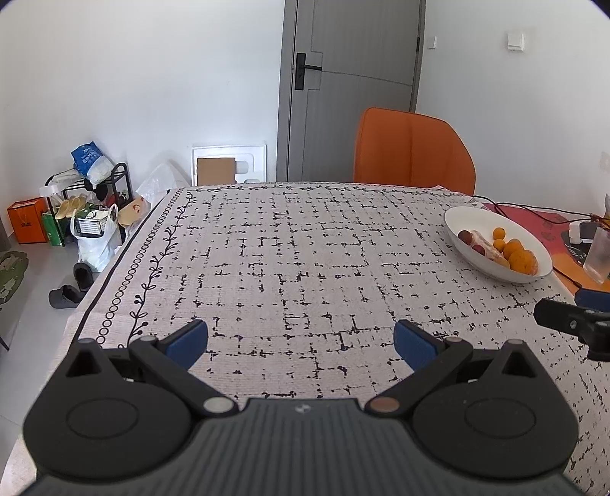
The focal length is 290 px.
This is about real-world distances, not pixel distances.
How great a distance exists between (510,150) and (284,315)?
3.942 feet

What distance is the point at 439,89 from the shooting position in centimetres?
130.5

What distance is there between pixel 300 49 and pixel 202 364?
1.692m

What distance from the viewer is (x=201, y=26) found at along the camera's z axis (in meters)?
1.161

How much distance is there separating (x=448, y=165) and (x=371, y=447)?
3.292 ft

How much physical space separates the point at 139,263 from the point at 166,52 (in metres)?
1.614

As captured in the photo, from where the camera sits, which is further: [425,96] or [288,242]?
[425,96]

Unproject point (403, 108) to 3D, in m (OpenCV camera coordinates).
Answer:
(0.660, -0.958, 1.597)

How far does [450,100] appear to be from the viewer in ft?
4.073

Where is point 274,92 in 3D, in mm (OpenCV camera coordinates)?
(-166, -953, 1471)

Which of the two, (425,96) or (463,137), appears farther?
(425,96)

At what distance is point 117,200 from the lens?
1479 millimetres

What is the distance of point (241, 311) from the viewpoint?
27.2 centimetres

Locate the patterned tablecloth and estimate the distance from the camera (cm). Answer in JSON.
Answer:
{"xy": [289, 260], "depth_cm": 33.8}

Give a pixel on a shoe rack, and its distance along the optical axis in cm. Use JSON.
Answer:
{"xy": [88, 198], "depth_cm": 144.9}

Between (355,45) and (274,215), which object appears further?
(355,45)

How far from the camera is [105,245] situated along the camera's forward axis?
4.331 feet

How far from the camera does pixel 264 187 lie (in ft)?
1.754

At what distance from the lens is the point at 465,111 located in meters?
1.139

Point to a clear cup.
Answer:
(599, 251)
